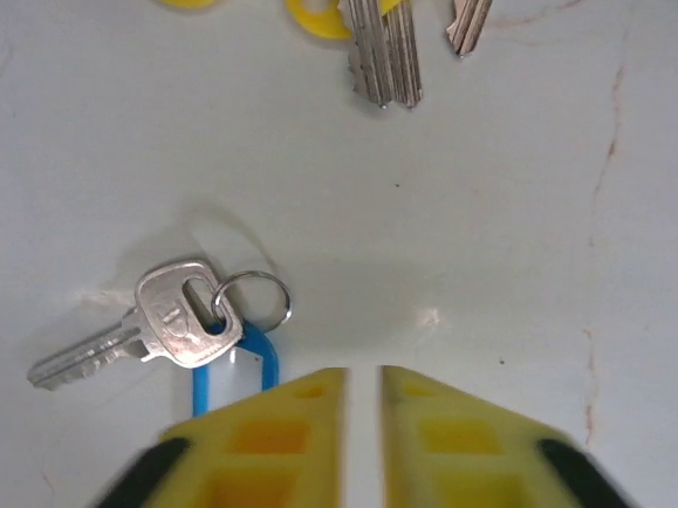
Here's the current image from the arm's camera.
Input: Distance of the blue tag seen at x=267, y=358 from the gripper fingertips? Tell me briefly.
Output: 31 mm from the fingertips.
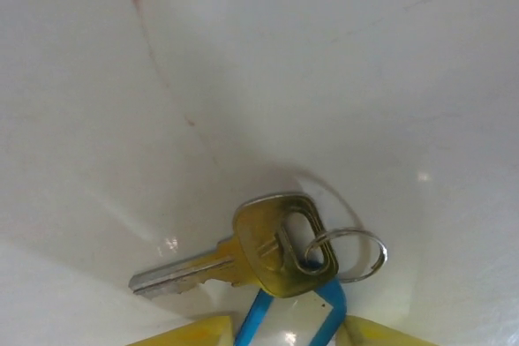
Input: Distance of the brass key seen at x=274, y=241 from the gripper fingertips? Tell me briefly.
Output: 31 mm from the fingertips.
